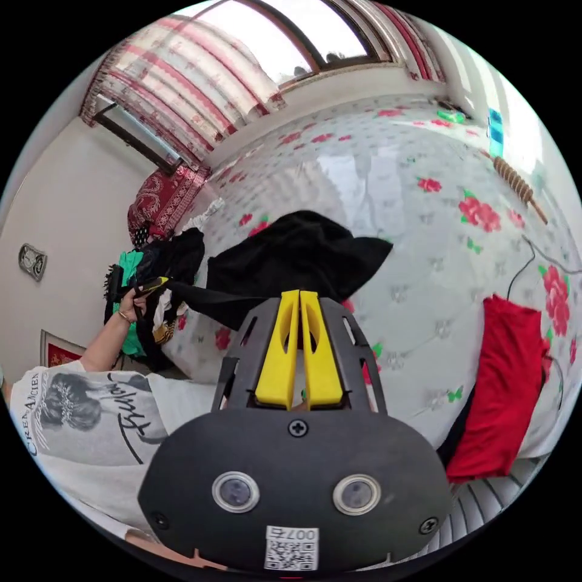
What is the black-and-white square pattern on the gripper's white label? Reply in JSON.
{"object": "QR code"}
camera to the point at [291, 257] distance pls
0.549 metres.
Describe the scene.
A gripper with yellow fingers is held over a pale surface with a red flower pattern, where dark and red cloth items are lying. A person in a white printed T-shirt is on the left, reaching toward a pile of clothes. Behind them are a white wall and a window with red and white curtains.
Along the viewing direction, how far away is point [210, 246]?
0.910 metres.
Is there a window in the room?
Yes, there is a window at the top of the view.
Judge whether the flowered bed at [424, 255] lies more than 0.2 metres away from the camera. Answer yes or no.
Yes.
